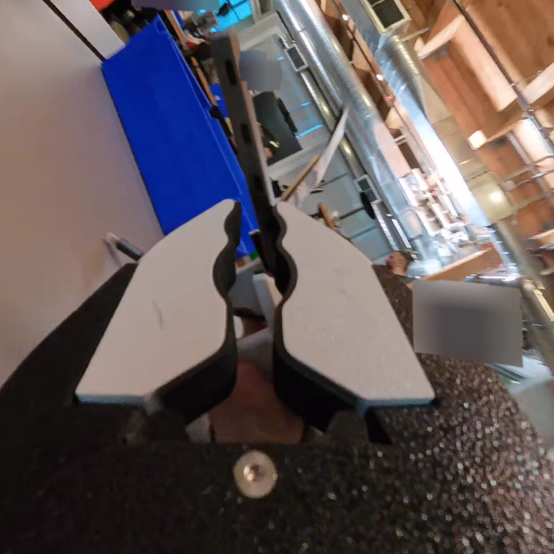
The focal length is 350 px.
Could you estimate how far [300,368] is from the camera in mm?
71

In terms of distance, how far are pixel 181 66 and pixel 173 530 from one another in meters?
0.463

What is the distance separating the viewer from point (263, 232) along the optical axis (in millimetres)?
157

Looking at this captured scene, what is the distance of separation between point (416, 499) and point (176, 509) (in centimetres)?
3.2

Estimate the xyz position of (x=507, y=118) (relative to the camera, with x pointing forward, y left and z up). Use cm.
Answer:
(319.4, -211.1, 149.5)

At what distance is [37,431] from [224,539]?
0.036 metres

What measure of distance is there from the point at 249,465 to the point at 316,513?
0.011 meters

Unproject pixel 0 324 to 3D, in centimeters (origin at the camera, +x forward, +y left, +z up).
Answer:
(15.1, 12.3, -2.0)

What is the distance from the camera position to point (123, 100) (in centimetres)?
41.2

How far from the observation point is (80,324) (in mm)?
76

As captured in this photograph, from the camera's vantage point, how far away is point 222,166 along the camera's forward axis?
0.374 meters

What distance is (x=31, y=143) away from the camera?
21.9 cm

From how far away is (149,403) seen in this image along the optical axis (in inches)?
2.53

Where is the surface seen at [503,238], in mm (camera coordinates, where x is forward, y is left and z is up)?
(3550, -2199, 420)

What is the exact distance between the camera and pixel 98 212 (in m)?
0.271

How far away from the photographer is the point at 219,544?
47 mm
